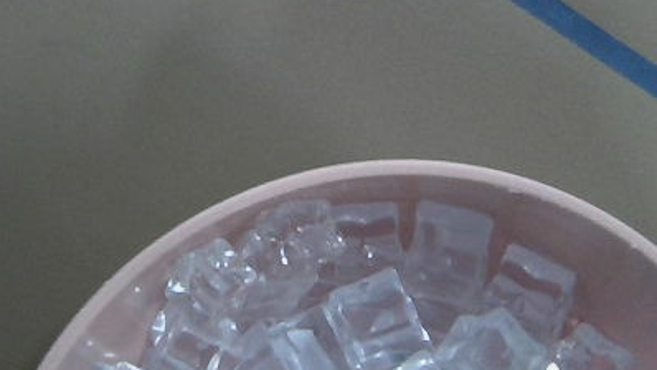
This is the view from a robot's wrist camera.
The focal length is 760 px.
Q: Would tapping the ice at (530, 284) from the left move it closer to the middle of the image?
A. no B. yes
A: A
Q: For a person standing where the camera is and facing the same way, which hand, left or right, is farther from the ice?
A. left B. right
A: A
